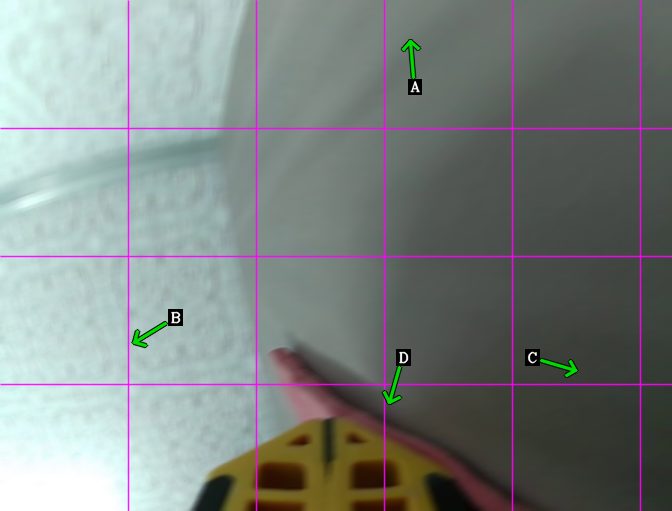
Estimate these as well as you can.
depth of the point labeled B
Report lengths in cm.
45.6 cm.
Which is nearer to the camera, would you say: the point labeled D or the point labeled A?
The point labeled A.
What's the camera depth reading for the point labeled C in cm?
3.4 cm.
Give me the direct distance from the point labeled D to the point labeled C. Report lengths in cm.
6.4 cm.
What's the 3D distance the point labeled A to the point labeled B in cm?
53.6 cm.
